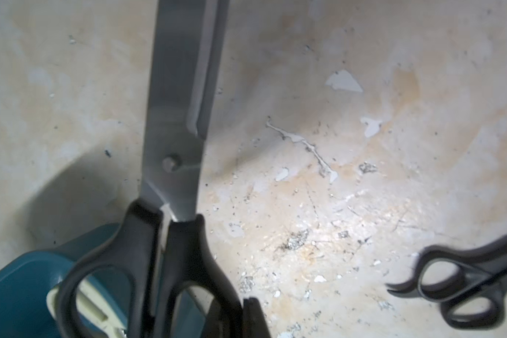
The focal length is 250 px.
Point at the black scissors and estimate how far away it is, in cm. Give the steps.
Position in the image: (493, 265)
Opposite edges: (481, 247), (503, 320)
Size in pixels = sqrt((503 - 481)^2 + (320 - 247)^2) = 76 px
Actual size: about 4.2 cm
Depth = focal length * actual size / size in pixels = 250 * 4.2 / 76 = 13.8 cm
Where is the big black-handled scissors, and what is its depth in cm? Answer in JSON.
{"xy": [190, 258], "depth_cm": 8.1}
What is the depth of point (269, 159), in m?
0.16
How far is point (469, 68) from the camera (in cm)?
12.4
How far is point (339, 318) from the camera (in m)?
0.18
